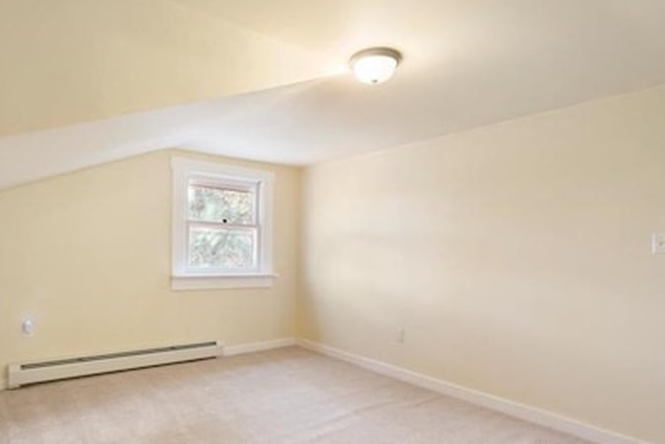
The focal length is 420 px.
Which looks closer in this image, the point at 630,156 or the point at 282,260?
the point at 630,156

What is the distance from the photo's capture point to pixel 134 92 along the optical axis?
1613 millimetres

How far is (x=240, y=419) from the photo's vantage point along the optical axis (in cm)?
261

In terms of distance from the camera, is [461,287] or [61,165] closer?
[61,165]

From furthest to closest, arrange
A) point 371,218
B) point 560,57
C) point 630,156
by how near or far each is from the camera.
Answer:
point 371,218, point 630,156, point 560,57

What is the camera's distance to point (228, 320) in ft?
13.8

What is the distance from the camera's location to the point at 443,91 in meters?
2.64

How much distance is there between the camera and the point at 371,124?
3254 millimetres

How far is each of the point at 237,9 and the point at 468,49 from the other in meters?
1.09

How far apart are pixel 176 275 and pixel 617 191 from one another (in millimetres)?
3411

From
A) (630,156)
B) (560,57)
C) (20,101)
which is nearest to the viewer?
(20,101)

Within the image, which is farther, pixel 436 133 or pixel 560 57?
pixel 436 133

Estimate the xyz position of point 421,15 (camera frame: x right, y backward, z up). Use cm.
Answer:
(34, -180, 81)

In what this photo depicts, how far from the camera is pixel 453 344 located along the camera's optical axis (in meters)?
3.38

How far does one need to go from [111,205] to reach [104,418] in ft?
5.95

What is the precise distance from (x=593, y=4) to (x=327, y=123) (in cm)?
174

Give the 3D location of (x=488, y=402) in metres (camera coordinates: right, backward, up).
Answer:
(1.10, -3.11, -1.33)

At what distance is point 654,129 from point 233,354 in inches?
146

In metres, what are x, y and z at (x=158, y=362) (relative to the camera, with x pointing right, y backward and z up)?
(-1.62, -3.60, -1.30)

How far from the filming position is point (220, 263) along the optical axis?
428 cm

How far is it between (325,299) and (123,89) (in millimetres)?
3266

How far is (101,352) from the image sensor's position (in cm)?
334

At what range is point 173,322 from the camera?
380 centimetres
